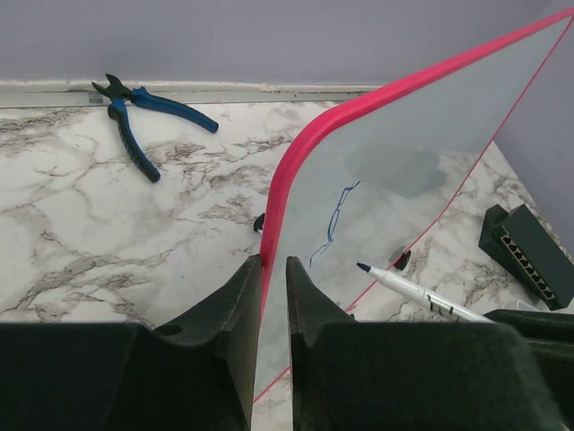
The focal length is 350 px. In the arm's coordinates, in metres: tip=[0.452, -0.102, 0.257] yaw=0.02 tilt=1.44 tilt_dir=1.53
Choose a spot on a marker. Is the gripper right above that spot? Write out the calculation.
Marker: at (441, 305)
Spot straight below the gripper: (274, 264)
Offset right in the image: about 0.090 m
Offset up in the image: about -0.008 m
Image right, in the arm's axes = (cos(yaw), sin(yaw)) = (cos(0.02), sin(0.02)) = (1.000, 0.020)
Image up, in the arm's axes = (-sin(yaw), cos(yaw)) = (-0.020, 1.000)
Move = offset right * image right + offset up * image up = 0.090 * (1.000, 0.020) + (-0.008) * (-0.020, 1.000) = (0.090, -0.006) m
Target = tip + move = (0.452, -0.102) + (0.090, -0.006) = (0.542, -0.108) m
Distance to move = sqrt(0.090^2 + (-0.006)^2) = 0.090 m
Lined up (within 0.02 m)? 0.090 >= 0.02, so no
